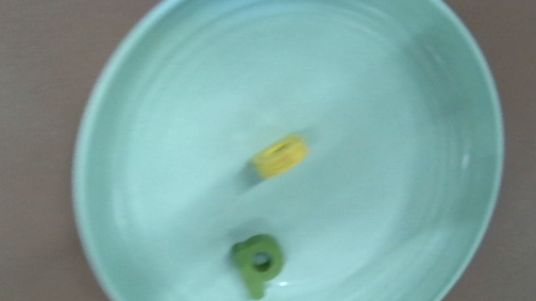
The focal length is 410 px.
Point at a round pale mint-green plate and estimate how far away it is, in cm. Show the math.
Location: (325, 47)
Edges: (89, 259), (486, 65)
Apparent size = √((486 - 89)² + (259 - 65)²) = 442 px
Actual size ≈ 19.3 cm
Depth = focal length · actual size / apparent size = 410 · 19.3 / 442 = 17.9 cm
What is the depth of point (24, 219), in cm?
18.5
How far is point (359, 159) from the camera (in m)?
0.209
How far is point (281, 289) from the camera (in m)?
0.223
